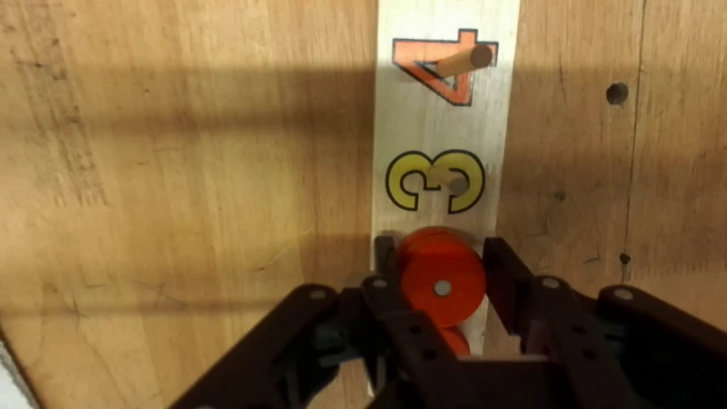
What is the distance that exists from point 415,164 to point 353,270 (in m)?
0.056

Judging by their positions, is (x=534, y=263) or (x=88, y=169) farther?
(x=534, y=263)

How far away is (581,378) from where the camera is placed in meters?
0.080

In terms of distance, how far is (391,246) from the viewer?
15.3 centimetres

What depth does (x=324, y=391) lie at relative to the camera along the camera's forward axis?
0.676 ft

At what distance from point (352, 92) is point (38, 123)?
12.8 cm

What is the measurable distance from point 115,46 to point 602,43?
7.75 inches

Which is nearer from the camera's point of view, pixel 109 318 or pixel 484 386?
pixel 484 386

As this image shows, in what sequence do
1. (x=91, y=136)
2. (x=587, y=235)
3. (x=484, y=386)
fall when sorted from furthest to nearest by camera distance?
(x=587, y=235) > (x=91, y=136) > (x=484, y=386)

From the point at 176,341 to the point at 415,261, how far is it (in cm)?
12.1

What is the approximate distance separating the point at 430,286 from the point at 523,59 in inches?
3.99

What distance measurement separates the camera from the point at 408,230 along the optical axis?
0.615ft

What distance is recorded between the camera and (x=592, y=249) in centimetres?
19.6

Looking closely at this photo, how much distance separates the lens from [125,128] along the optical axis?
17.1cm

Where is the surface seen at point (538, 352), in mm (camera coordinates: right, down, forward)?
(45, 38, 108)

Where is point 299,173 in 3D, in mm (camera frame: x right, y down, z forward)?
(-28, -14, 179)

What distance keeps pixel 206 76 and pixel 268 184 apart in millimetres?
49

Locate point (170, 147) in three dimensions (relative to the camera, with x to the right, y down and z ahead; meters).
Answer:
(-0.081, -0.025, 0.174)

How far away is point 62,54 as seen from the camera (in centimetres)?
16.3

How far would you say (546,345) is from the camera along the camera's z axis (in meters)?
0.100

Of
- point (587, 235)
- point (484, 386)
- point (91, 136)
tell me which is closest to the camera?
point (484, 386)

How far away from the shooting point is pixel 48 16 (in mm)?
159
